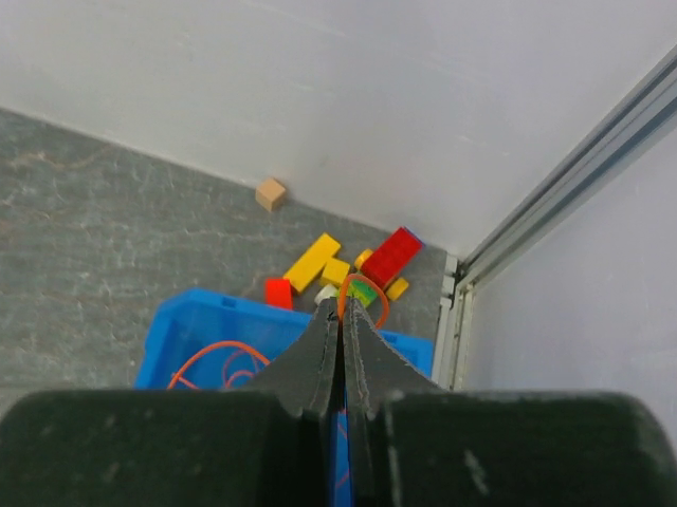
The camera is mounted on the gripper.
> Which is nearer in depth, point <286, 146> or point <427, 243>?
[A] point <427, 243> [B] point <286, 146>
[B] point <286, 146>
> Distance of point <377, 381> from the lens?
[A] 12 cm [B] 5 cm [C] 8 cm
[C] 8 cm
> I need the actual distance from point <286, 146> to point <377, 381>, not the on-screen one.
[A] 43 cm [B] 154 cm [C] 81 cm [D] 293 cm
[A] 43 cm
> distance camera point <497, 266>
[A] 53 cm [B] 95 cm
[A] 53 cm
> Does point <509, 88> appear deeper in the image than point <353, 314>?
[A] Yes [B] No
[A] Yes
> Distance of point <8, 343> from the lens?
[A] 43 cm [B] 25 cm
[A] 43 cm
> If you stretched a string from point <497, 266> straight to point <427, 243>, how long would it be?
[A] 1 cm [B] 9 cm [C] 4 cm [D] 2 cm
[B] 9 cm
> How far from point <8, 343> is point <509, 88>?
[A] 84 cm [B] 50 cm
[B] 50 cm
